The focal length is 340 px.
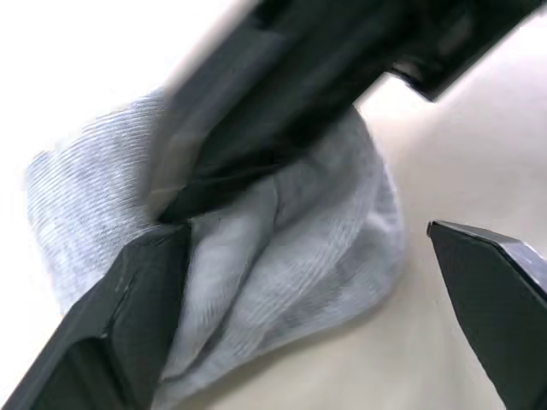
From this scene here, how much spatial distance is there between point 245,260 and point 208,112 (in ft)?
0.14

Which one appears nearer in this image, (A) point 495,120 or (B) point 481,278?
(B) point 481,278

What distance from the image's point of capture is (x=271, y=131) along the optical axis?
0.234 ft

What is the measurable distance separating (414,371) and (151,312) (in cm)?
7.6

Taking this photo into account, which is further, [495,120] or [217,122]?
[495,120]

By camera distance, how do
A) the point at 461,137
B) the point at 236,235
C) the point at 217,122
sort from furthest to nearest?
the point at 461,137 → the point at 236,235 → the point at 217,122

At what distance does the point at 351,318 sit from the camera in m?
0.10

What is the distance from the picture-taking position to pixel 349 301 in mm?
99

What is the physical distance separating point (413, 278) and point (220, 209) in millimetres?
65

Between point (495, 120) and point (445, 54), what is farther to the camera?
point (495, 120)

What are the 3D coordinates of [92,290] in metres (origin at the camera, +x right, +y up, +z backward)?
(-0.035, -0.017, -0.064)

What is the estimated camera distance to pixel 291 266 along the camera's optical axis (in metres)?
0.09

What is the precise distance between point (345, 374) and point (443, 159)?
90 millimetres

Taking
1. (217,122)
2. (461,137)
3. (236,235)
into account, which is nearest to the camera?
(217,122)

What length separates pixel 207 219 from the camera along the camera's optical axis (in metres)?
0.10

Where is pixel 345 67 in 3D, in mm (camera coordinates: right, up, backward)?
(15, 27, -67)

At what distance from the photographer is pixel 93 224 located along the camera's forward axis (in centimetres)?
9.1

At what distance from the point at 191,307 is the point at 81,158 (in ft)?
0.17

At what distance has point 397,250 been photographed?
105 millimetres

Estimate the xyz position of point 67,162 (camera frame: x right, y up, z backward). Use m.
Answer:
(-0.058, 0.011, -0.094)

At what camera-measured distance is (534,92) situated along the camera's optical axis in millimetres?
148

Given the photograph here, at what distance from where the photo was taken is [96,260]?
8.7 centimetres
